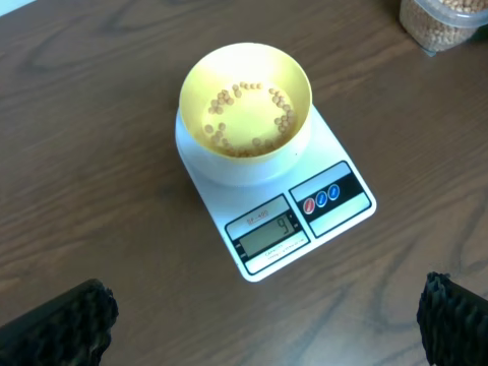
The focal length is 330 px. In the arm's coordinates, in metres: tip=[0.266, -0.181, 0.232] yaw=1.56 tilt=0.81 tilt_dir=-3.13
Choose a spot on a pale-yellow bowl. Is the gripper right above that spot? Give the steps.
Pale-yellow bowl: at (250, 62)
Going straight down, the gripper lands at: (272, 302)
Gap right in the picture ≈ -0.021 m
Gap up in the picture ≈ 0.225 m
Picture right, in the arm's axes = (cos(yaw), sin(yaw)) = (cos(1.56), sin(1.56)) = (0.011, 1.000)
Picture up, in the arm's axes = (-sin(yaw), cos(yaw)) = (-1.000, 0.011)
Move = gap right · picture right + gap up · picture up = -0.021 · (0.011, 1.000) + 0.225 · (-1.000, 0.011) = (-0.225, -0.019) m
Target = tip + move = (0.266, -0.181) + (-0.225, -0.019) = (0.041, -0.200) m
Distance to move = √((-0.225)² + (-0.019)²) = 0.226 m
Lined up (within 0.02 m)? 0.226 ≥ 0.02, so no
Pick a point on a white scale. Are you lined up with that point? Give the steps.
White scale: at (280, 217)
Going straight down, the gripper lands at: (272, 302)
Gap right in the picture ≈ 0.007 m
Gap up in the picture ≈ 0.079 m
Picture right, in the arm's axes = (cos(yaw), sin(yaw)) = (cos(1.56), sin(1.56)) = (0.011, 1.000)
Picture up, in the arm's axes = (-sin(yaw), cos(yaw)) = (-1.000, 0.011)
Move = gap right · picture right + gap up · picture up = 0.007 · (0.011, 1.000) + 0.079 · (-1.000, 0.011) = (-0.079, 0.008) m
Target = tip + move = (0.266, -0.181) + (-0.079, 0.008) = (0.187, -0.173) m
Distance to move = √((-0.079)² + 0.008²) = 0.079 m
Lined up (within 0.02 m)? 0.079 ≥ 0.02, so no
